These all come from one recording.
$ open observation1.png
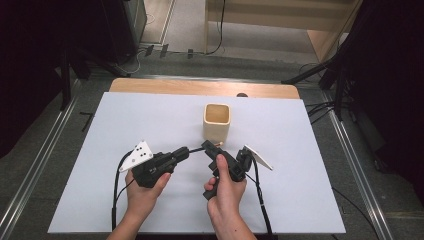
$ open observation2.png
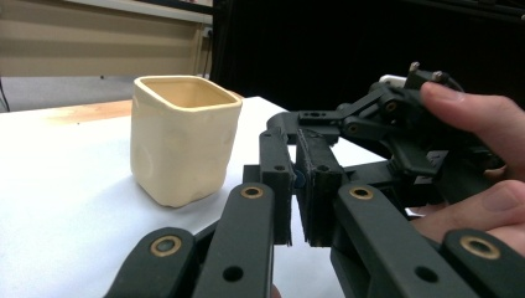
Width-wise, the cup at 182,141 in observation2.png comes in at 10.0 centimeters.
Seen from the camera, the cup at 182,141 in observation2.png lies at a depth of 22.8 centimeters.
